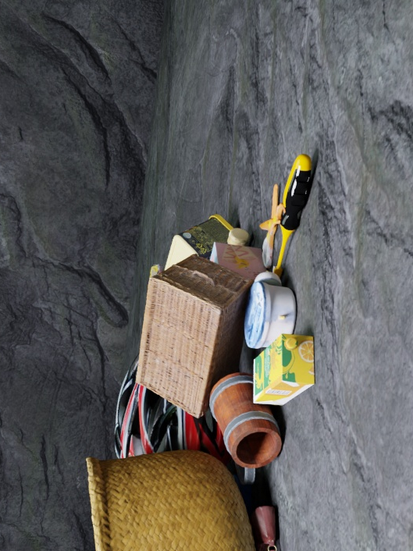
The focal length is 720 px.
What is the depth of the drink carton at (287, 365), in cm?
88.4
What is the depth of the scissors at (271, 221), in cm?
105.5
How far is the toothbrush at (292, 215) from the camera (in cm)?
95.4
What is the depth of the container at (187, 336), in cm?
101.4
